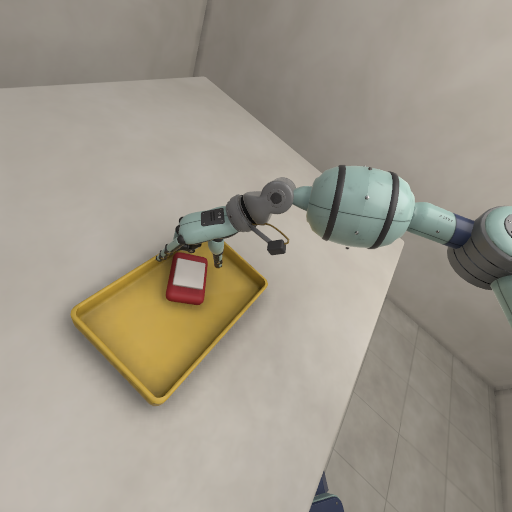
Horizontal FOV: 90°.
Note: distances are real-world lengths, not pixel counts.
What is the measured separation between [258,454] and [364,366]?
1327 mm

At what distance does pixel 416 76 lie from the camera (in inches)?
50.11

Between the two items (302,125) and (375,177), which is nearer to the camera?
(375,177)

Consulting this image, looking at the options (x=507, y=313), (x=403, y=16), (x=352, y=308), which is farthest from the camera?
(x=403, y=16)

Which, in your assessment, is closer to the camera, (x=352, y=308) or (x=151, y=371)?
(x=151, y=371)

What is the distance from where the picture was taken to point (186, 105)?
1.007 meters

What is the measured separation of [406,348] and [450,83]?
1575 mm

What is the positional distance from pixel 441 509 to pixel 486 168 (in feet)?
5.626

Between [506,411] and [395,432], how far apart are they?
0.994 metres

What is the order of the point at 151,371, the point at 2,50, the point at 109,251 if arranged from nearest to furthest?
1. the point at 151,371
2. the point at 109,251
3. the point at 2,50

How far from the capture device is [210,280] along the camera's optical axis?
0.602 meters

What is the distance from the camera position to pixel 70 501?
13.46 inches

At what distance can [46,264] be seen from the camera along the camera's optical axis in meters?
0.491

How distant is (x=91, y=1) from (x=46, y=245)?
1.398 metres

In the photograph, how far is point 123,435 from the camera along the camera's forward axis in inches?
15.71

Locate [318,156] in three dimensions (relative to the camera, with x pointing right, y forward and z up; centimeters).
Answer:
(42.4, 174.4, 67.5)

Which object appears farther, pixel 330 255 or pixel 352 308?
pixel 330 255

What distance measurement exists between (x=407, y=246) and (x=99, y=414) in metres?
1.848

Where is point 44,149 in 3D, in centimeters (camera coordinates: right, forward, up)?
(-52.2, 63.4, 26.3)

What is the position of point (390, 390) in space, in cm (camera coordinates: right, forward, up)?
(80.7, 154.1, -80.7)

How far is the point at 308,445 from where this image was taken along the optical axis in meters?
0.496

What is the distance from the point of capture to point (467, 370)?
191.1 centimetres

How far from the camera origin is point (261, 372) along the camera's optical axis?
0.539 m
